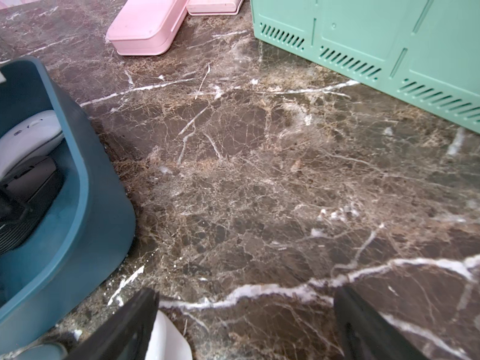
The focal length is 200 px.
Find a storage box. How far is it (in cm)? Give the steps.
Pixel: (142, 32)
Edges: (109, 27), (178, 27)
Apparent span = 178 − 109 = 69 px
True span ≈ 9.4 cm
Depth = focal length × true span ÷ apparent span = 200 × 9.4 ÷ 69 = 27.2 cm
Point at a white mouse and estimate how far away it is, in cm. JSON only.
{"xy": [35, 137], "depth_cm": 22.4}
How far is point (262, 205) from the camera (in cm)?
17.4
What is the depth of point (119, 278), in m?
0.17
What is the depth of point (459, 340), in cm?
12.0
